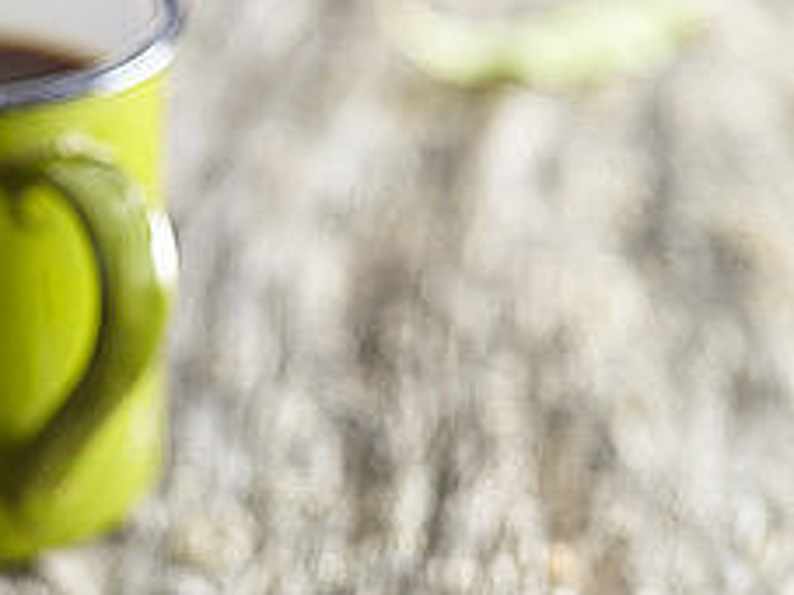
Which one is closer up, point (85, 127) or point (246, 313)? point (85, 127)
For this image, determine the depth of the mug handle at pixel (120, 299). 25.4 inches
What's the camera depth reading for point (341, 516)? 27.6 inches
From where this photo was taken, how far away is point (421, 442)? 28.5 inches
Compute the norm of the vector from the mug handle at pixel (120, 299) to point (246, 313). 4.8 inches
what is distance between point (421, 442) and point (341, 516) 1.2 inches
